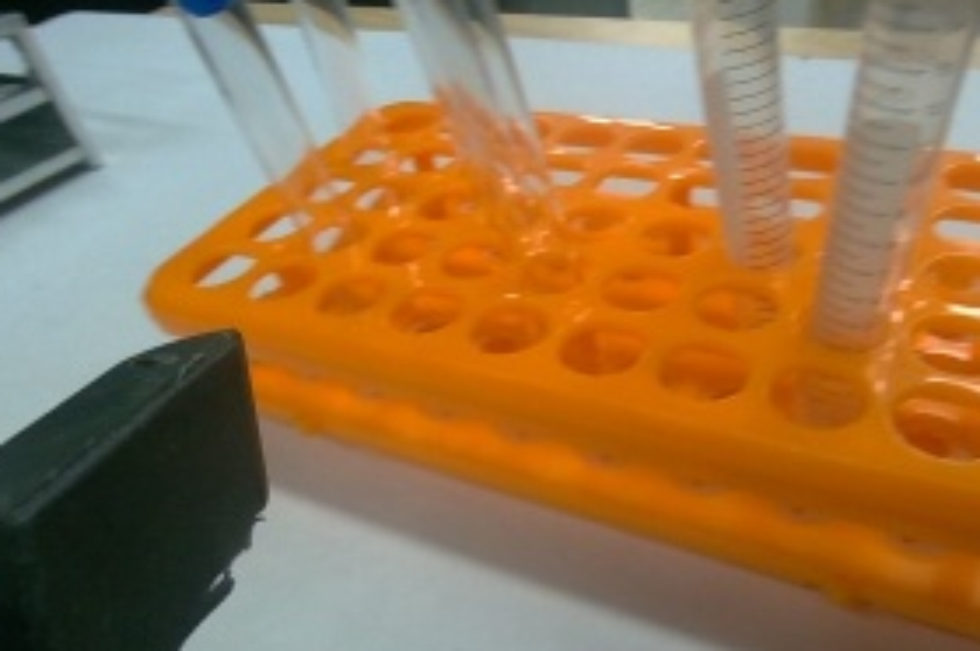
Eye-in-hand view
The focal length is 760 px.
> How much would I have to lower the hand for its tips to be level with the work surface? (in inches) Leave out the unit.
2.9
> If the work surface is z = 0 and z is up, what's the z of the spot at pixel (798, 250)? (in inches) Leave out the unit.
1.9
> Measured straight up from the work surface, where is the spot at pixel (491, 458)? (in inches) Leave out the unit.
0.8
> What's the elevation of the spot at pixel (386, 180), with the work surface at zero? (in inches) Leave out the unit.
1.9
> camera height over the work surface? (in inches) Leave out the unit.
6.1
